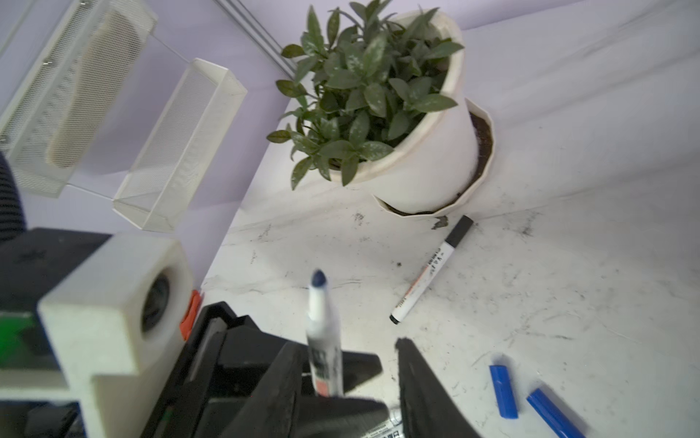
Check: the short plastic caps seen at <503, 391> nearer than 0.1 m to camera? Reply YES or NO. NO
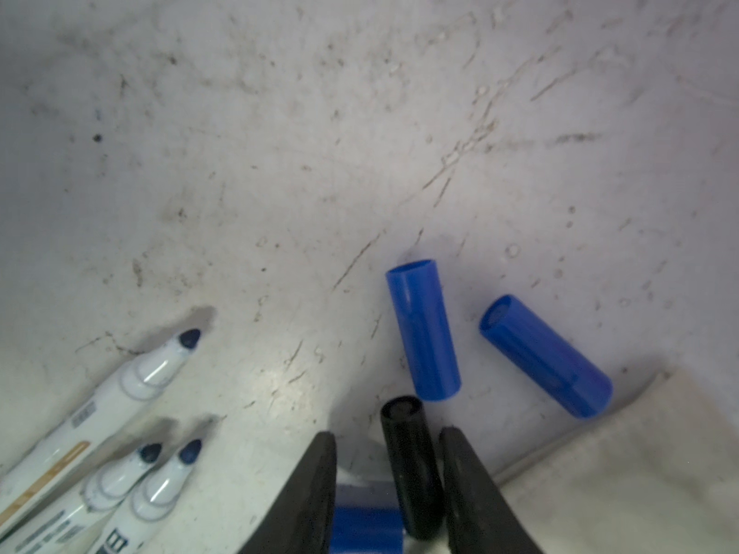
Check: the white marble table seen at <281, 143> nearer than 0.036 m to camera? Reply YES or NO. NO
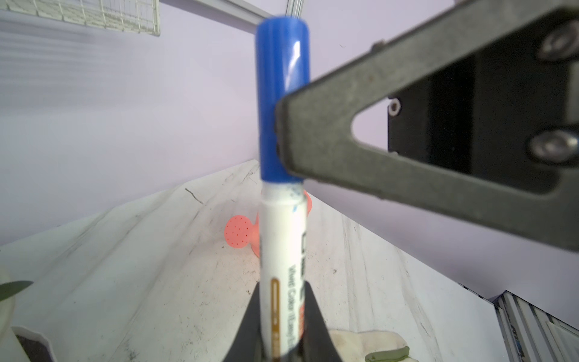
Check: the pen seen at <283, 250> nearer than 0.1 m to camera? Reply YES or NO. YES
